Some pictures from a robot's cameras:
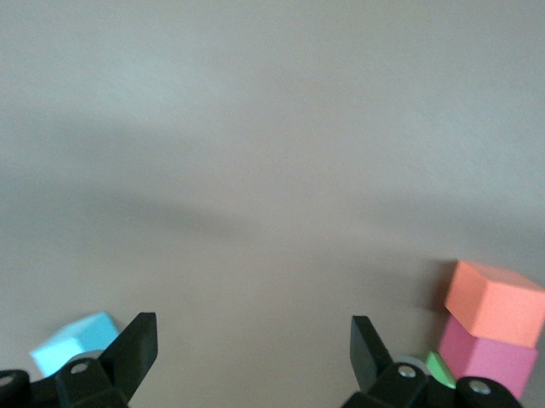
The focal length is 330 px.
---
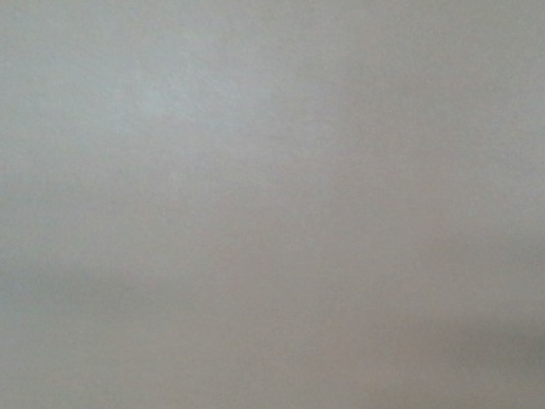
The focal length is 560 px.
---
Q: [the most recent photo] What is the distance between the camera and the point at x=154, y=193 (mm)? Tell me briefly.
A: Its depth is about 536 mm.
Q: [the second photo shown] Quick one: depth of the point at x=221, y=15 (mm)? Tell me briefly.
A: Roughly 510 mm from the viewpoint.
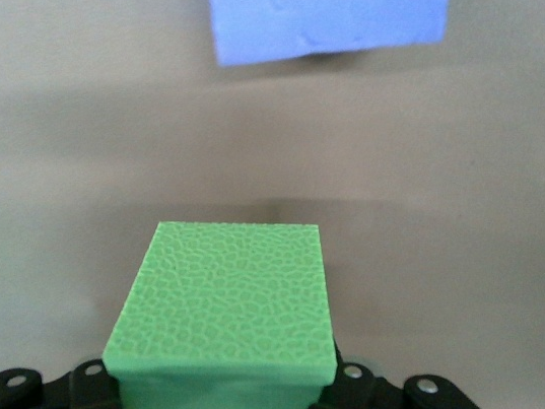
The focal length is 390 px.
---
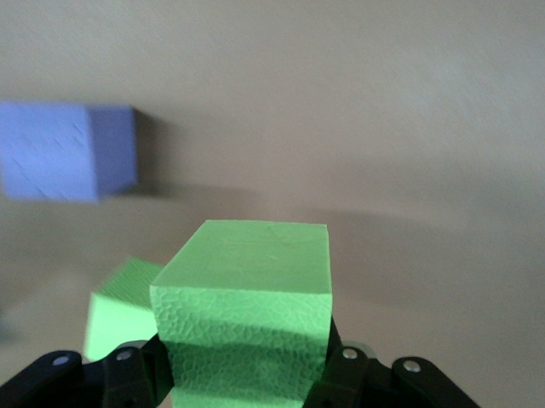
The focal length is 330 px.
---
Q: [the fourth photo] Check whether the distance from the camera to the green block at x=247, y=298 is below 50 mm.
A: no
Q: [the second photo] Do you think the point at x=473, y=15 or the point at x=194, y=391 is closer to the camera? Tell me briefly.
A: The point at x=473, y=15, it seems.
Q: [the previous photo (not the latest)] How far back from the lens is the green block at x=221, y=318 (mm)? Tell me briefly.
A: About 108 mm.
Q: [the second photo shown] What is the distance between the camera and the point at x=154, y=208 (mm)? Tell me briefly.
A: About 537 mm from the camera.
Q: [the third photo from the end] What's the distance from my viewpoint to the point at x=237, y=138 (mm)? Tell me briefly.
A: Somewhere near 516 mm.
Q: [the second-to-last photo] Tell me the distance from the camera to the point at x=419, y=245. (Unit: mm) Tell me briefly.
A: Estimated at 195 mm.
